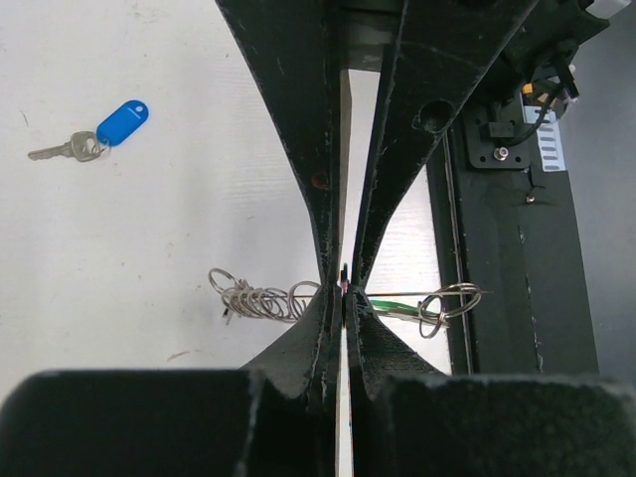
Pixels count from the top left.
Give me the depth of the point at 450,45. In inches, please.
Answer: 3.2 inches.
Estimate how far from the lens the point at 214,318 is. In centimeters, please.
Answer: The camera is 36.3 centimeters from the point at 214,318.
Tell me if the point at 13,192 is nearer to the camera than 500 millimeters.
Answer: yes
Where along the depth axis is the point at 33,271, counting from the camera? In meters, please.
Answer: About 0.351 meters.
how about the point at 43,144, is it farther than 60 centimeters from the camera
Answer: no
